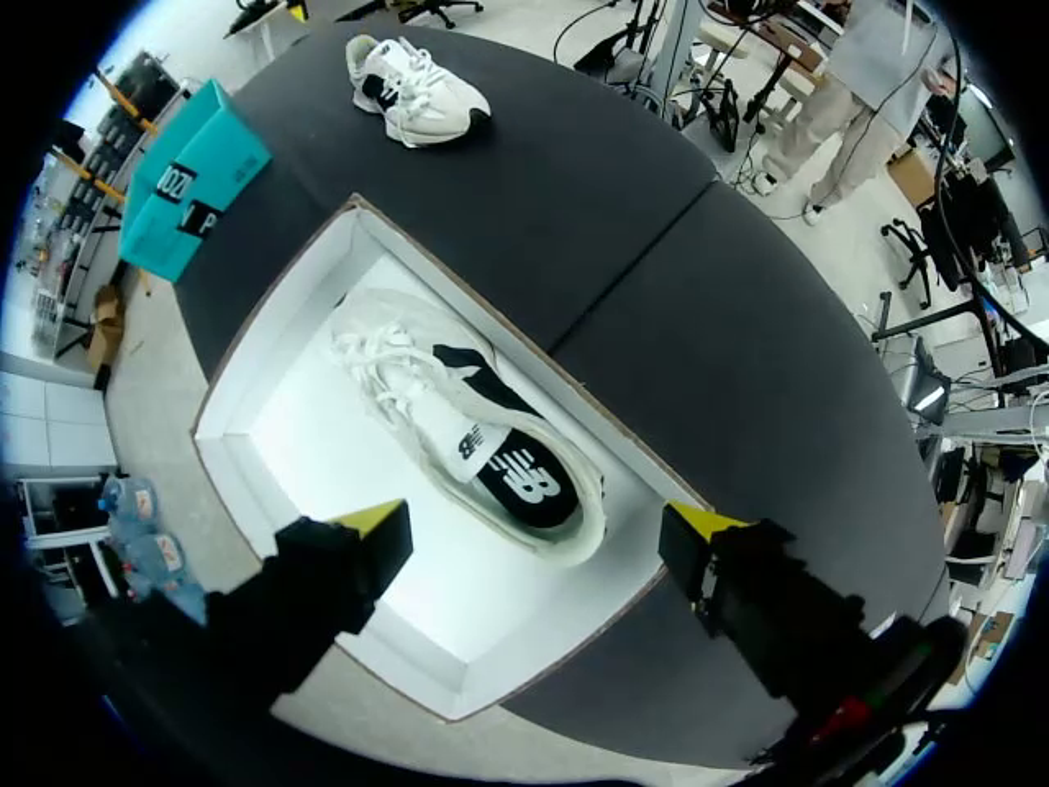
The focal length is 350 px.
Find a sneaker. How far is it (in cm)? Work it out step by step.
Position in the image: (420, 368)
Endpoints: (421, 468), (511, 389)
Size in pixels = √((511 − 421)² + (468 − 389)²) = 120 px
Actual size ≈ 8.3 cm
Distance = focal length × actual size / size in pixels = 350 × 8.3 / 120 = 24.2 cm
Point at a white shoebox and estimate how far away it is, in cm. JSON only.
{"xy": [476, 618], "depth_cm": 28.9}
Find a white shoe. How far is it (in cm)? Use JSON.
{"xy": [762, 181], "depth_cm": 112.2}
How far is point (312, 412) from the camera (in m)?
0.312
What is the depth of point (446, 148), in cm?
34.6
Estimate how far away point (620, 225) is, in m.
0.333
